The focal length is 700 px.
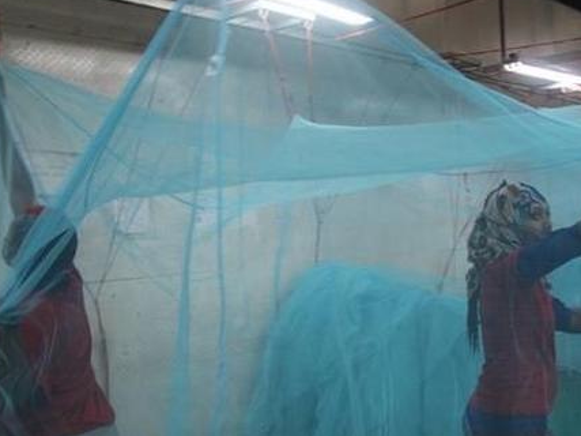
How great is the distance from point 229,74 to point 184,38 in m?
0.19

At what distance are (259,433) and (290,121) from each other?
1.65m

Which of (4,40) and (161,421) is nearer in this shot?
(161,421)

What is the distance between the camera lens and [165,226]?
198cm

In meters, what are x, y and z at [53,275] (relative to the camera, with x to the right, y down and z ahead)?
(-0.63, 0.15, 1.91)

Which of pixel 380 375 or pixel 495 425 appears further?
pixel 380 375

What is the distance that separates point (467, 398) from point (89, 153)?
1.46 m

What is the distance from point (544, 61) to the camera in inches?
203

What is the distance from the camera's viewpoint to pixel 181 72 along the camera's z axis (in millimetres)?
1621

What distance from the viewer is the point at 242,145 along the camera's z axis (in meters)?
1.77

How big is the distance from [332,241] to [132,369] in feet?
3.52

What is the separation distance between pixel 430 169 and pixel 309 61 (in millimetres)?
492

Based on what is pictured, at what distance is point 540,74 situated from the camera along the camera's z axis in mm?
5153

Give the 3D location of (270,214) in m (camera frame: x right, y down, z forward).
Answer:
(-0.08, -0.01, 2.84)

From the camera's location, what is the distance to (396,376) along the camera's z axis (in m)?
3.12

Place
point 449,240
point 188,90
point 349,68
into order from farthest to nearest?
point 449,240, point 349,68, point 188,90

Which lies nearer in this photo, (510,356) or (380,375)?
(510,356)

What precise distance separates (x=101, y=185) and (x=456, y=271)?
54.3 inches

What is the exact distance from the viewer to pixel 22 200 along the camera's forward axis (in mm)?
2193

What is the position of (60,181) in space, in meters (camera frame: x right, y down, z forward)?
(-0.69, -0.11, 2.16)

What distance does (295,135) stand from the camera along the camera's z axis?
2.13 meters

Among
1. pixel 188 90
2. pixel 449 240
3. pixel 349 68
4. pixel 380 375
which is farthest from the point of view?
pixel 380 375

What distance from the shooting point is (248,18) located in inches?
83.0
